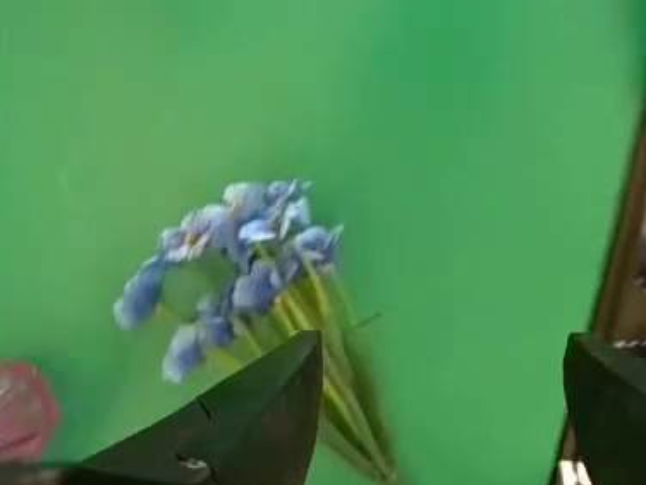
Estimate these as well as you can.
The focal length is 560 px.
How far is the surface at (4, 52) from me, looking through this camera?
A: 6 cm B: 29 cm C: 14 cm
B
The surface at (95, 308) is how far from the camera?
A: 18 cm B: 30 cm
B
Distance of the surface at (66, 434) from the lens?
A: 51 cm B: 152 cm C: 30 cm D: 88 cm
C
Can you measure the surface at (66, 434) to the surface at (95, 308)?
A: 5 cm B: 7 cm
B
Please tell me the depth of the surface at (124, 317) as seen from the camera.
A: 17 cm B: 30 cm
B
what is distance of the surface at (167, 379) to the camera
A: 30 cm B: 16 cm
A
